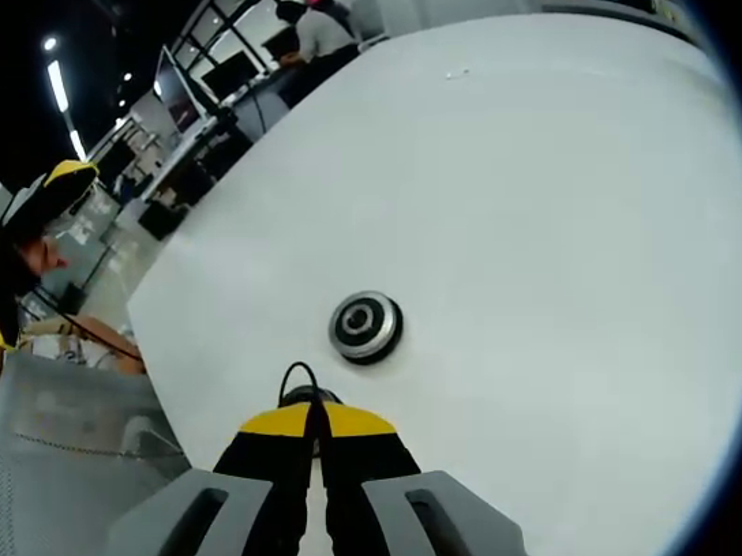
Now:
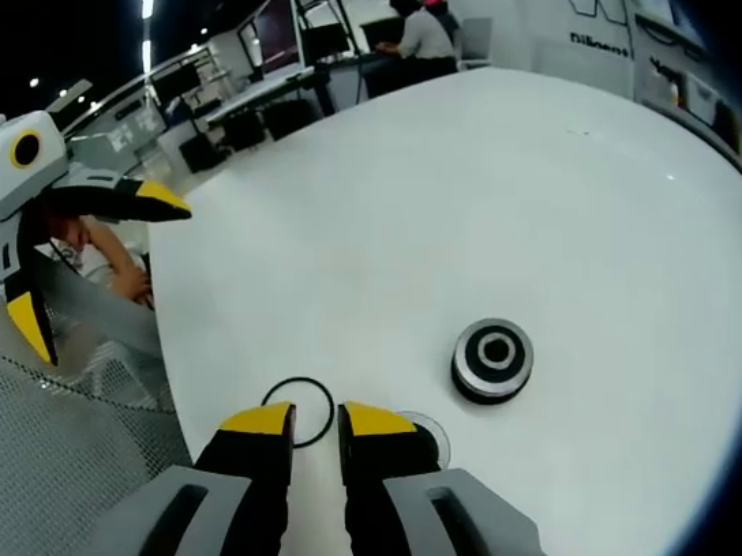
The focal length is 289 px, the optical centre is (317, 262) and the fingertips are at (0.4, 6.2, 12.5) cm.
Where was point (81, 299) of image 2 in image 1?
[94, 382]
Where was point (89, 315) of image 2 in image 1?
[104, 393]
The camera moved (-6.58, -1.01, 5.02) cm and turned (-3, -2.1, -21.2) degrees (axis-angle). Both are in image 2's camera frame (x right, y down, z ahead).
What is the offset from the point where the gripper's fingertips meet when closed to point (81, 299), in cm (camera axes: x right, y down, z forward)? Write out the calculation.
Match in image 1: (94, 382)
Lens distortion: too large to triangulate
Depth ≈ 19.6 cm
Right of the camera ≈ -21.4 cm
Down from the camera ≈ 3.3 cm
From the fingertips = (right, down, depth) - fingertips = (-21.4, 3.3, 19.6) - (0.4, 6.2, 12.5) = (-21.8, -2.9, 7.1) cm
Would closing now pinch that exact spot? no
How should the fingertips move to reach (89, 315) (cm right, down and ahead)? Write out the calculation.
Match in image 1: (104, 393)
Lens distortion: too large to triangulate
Depth ≈ 20.2 cm
Right of the camera ≈ -21.0 cm
Down from the camera ≈ 4.9 cm
From the fingertips = (right, down, depth) - fingertips = (-21.0, 4.9, 20.2) - (0.4, 6.2, 12.5) = (-21.4, -1.3, 7.7) cm
Would closing now pinch that exact spot? no
